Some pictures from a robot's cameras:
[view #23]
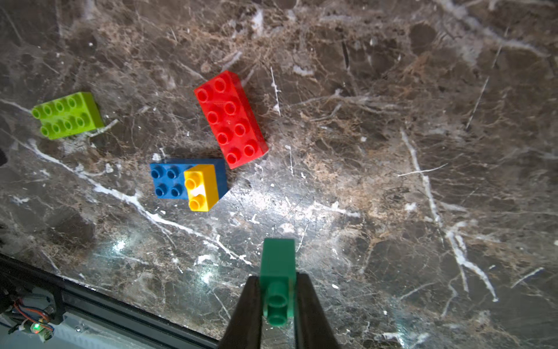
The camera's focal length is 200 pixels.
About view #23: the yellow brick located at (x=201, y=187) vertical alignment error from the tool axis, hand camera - Up 1.1 cm.
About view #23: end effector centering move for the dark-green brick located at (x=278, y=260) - Left 0.1 cm / up 1.5 cm.
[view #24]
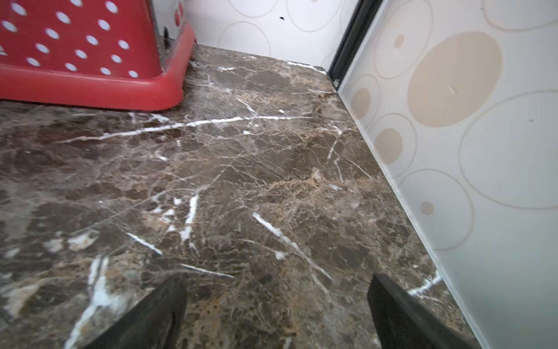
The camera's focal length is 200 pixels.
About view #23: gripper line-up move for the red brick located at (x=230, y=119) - Left 3.8 cm / up 5.5 cm.
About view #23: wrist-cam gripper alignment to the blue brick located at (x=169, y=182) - Left 10.2 cm / up 0.0 cm.
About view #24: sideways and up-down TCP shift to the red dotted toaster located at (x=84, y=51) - Left 15.9 cm / up 10.0 cm.
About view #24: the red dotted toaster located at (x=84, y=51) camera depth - 15.9 cm.
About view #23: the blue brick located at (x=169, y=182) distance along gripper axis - 9.4 cm.
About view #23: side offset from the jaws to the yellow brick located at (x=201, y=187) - Left 6.1 cm.
